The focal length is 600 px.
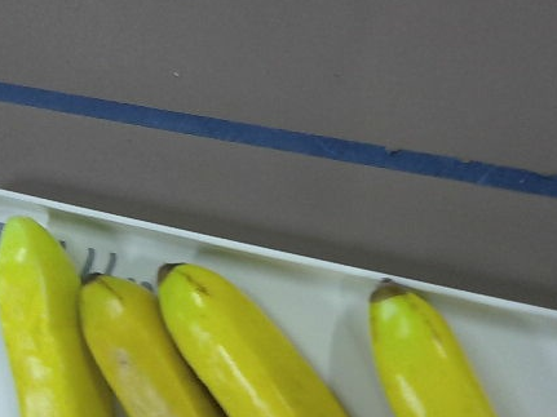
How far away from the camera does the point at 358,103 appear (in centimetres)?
27.3

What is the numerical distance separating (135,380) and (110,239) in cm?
7.4

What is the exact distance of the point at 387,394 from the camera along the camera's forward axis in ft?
0.791

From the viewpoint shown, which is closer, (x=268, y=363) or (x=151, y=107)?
(x=268, y=363)

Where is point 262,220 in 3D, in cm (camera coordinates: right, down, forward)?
(-0.7, 0.5, 28.2)

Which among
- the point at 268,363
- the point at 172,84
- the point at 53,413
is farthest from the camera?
the point at 172,84

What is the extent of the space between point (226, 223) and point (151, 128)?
6.2 centimetres

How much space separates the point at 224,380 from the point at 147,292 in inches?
2.17

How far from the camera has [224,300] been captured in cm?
25.2

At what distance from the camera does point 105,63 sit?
30.5 cm

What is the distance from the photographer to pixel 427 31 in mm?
266

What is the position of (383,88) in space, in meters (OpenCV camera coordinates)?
(0.048, -0.055, 0.270)

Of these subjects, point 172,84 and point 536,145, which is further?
point 172,84

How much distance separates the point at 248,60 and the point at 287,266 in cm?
10.0

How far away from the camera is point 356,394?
269 mm

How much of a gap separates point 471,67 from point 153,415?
0.201 meters

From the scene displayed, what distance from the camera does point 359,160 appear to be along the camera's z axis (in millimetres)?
272

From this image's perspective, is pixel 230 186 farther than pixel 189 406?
Yes

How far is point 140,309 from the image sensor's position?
263mm

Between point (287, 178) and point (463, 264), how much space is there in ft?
0.284

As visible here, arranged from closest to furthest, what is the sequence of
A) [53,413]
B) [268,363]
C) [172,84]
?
1. [268,363]
2. [53,413]
3. [172,84]

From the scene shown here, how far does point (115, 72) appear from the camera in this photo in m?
0.304

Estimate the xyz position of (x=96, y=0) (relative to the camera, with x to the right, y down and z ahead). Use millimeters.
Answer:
(-95, -108, 308)
